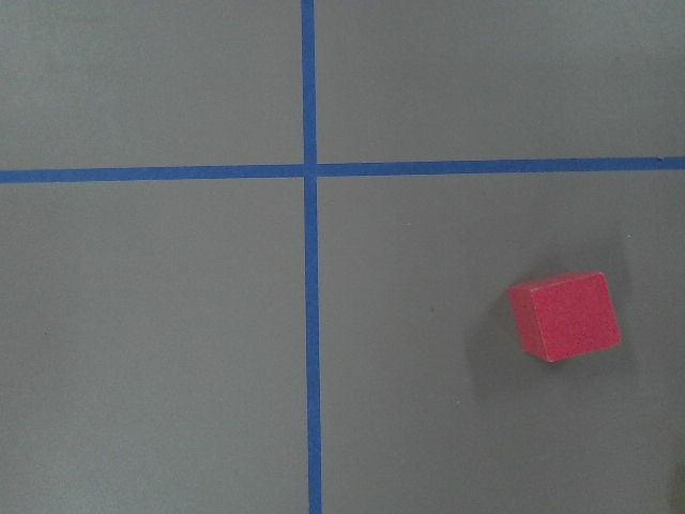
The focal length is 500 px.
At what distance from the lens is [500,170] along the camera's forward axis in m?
0.381

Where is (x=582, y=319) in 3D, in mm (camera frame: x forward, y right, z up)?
(328, 159, -40)

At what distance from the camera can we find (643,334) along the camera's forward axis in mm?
377

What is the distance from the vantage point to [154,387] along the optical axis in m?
0.383

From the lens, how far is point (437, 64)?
38.4cm

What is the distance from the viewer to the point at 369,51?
15.15 inches

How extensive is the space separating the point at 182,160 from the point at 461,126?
21.7 cm

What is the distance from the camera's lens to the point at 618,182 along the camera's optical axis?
379mm

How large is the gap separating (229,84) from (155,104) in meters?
0.060

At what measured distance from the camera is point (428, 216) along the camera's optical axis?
15.02 inches

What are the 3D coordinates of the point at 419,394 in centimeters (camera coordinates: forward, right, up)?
(37.9, 5.8, -10.3)

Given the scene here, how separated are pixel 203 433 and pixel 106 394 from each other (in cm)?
8.1

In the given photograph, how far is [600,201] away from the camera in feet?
1.245

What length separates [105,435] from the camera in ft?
1.255

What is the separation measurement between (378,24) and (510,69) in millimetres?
107

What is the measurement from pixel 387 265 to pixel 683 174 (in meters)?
0.236

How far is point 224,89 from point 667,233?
358 millimetres

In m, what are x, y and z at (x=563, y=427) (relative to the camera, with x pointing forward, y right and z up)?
(0.377, 0.168, -0.128)
